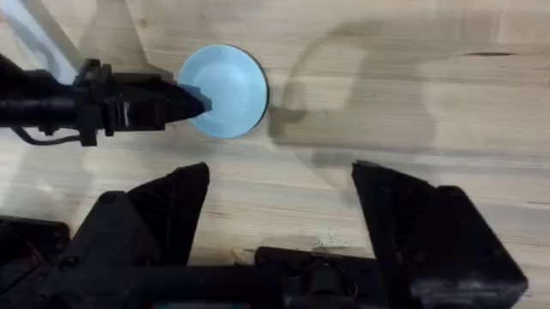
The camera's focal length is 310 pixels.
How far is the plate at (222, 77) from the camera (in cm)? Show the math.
True size ≈ 11.3 cm
Edge pixels: (211, 46), (239, 135)
Apparent size = sqrt((239 - 211)^2 + (135 - 46)^2) = 93 px
Depth = focal length * true size / apparent size = 310 * 11.3 / 93 = 37.7 cm
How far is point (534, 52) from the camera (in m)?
0.340
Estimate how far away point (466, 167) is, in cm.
38.3
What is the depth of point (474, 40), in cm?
34.5
